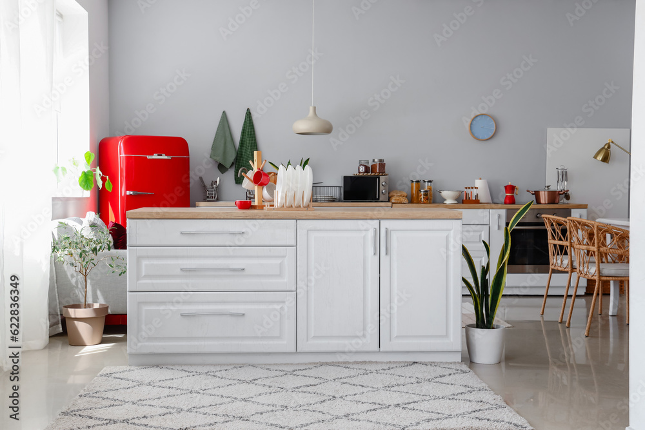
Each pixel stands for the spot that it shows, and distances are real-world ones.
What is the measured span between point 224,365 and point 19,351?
45.8 inches

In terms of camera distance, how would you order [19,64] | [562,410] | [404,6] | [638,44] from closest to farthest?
1. [638,44]
2. [562,410]
3. [19,64]
4. [404,6]

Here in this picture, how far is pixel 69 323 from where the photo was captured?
3480mm

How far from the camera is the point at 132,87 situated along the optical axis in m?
5.81

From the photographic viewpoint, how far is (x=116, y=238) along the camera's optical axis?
417 centimetres

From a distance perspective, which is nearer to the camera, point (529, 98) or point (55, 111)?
point (55, 111)

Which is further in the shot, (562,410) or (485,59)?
(485,59)

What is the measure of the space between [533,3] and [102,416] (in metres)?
5.94

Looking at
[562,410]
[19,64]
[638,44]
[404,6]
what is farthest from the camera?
[404,6]

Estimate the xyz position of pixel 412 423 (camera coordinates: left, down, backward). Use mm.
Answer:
(-366, 849, -2223)

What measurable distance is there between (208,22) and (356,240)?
3931mm

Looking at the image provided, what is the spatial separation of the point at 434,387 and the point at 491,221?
317 cm

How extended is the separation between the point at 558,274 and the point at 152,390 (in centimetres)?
439

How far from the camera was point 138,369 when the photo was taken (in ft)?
9.53

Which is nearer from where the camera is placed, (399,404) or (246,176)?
(399,404)

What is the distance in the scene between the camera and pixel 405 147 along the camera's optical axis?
19.9ft

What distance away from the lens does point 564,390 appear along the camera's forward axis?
2.67 m

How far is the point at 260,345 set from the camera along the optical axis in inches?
117

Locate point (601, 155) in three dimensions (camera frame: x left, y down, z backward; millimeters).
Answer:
(-3015, -641, -5910)

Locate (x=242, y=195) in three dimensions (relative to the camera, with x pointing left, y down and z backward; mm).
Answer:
(870, -217, -5926)

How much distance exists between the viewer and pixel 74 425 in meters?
2.20

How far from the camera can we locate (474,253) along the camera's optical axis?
5.48m

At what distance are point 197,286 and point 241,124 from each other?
331 centimetres
